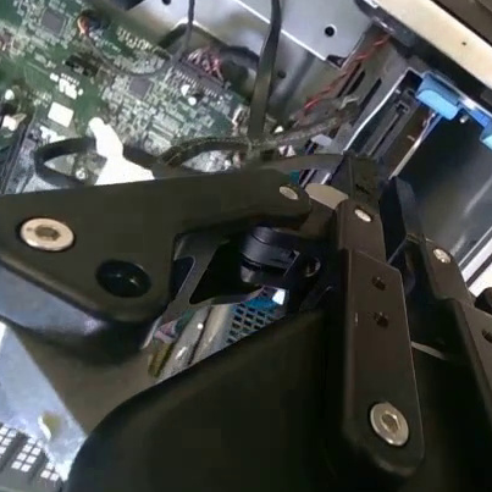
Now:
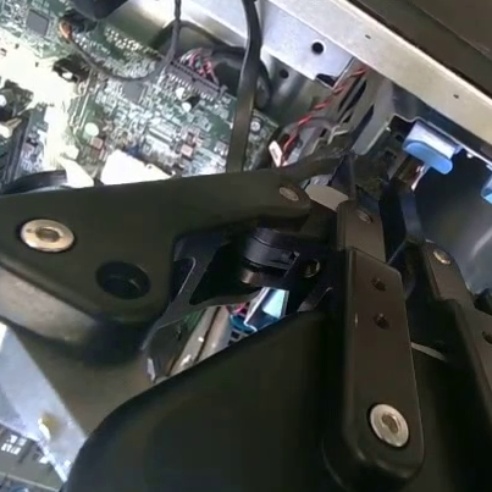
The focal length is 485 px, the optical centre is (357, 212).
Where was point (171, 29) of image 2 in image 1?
[183, 28]
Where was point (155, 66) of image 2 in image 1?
[163, 64]
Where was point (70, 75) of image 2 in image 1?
[81, 69]
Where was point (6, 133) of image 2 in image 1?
[12, 126]
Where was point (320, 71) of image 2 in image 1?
[330, 52]
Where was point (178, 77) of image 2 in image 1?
[185, 74]
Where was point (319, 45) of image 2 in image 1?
[331, 29]
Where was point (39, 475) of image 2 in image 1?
[20, 483]
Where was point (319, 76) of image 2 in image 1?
[329, 57]
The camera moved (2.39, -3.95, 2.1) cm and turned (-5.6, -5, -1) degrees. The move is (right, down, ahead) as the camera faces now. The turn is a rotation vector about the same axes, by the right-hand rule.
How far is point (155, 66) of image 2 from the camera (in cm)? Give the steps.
Match in image 1: (163, 64)
Lens distortion: small
Without the rotation = (163, 64) rotated by (5.6, 5, 1) degrees = (208, 13)
Disparity in x = 208 - 155 = 53 px
Pixels from centre = 208 - 357 = -149 px
Depth = (focal length × move right - pixels from centre × move ahead) / disparity = (485 × 2.39 - (-149) × 2.1) / 53 = (1159.15 - (-312.9)) / 53 = 1472.05 / 53 = 27.8 cm
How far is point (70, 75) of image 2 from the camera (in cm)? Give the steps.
Match in image 1: (81, 69)
Lens distortion: small
Without the rotation = (81, 69) rotated by (5.6, 5, 1) degrees = (129, 19)
Disparity in x = 129 - 70 = 59 px
Pixels from centre = 129 - 357 = -228 px
Depth = (focal length × move right - pixels from centre × move ahead) / disparity = (485 × 2.39 - (-228) × 2.1) / 59 = (1159.15 - (-478.8)) / 59 = 1637.95 / 59 = 27.8 cm
